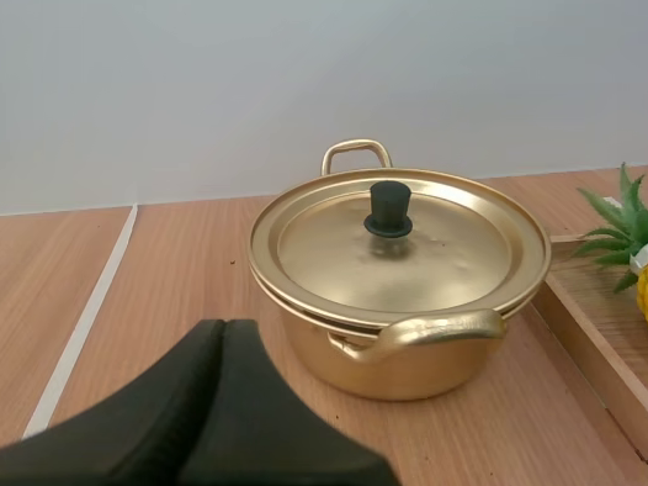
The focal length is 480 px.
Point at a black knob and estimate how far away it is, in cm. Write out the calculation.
Position in the image: (387, 209)
Endpoints: (388, 181), (388, 238)
Span in pixels = 238 - 181 = 57 px
True span ≈ 3.2 cm
Distance from the camera = focal length * true span / span in pixels = 480 * 3.2 / 57 = 26.9 cm
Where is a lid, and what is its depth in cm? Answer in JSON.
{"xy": [400, 239], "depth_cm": 26.9}
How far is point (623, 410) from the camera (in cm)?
23.9
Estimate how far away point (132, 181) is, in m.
0.493
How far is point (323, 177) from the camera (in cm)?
35.0
